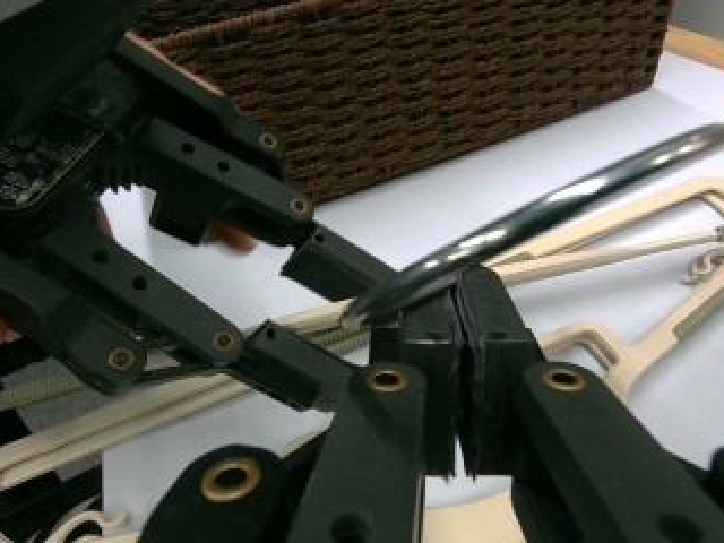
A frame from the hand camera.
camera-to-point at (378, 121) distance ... 0.31 m
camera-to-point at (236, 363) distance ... 0.13 m
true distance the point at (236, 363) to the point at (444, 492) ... 0.10 m
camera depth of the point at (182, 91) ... 0.14 m
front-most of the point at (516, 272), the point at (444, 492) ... the point at (444, 492)
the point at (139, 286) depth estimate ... 0.12 m
